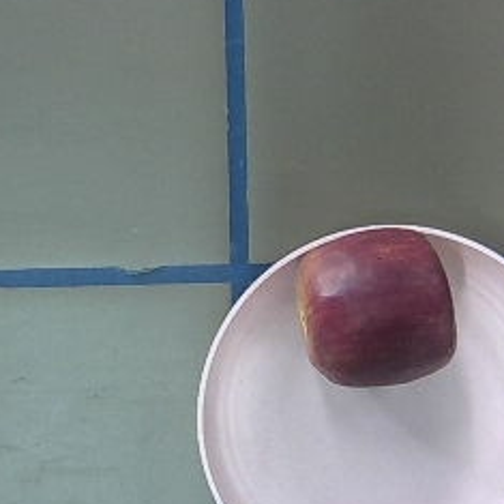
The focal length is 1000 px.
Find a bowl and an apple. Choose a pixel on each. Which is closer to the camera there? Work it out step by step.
Bowl: pixel (395, 496), depth ≈ 53.3 cm
Apple: pixel (376, 312), depth ≈ 45.2 cm
Comparison: 45.2 < 53.3
Answer: apple
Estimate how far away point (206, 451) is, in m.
0.512
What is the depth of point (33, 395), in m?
0.537
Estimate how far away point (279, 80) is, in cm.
52.3
